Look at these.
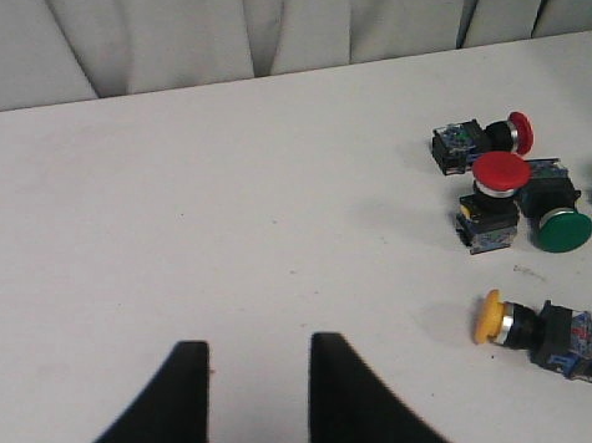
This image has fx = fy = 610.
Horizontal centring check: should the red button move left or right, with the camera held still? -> left
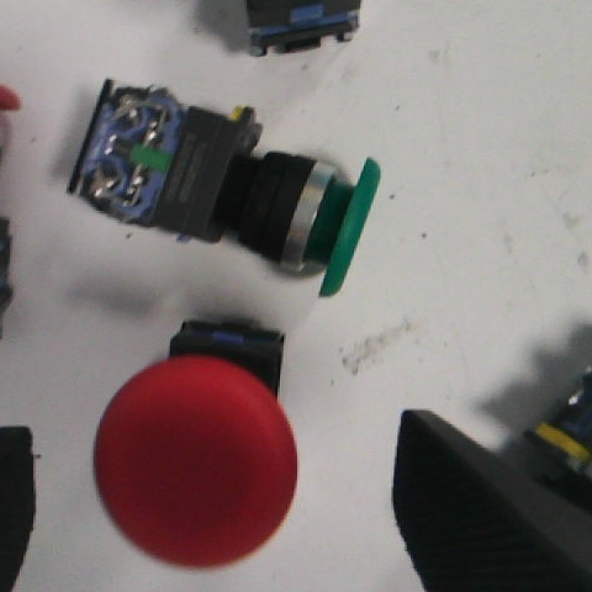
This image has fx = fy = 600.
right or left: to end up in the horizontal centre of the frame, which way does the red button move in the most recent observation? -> right
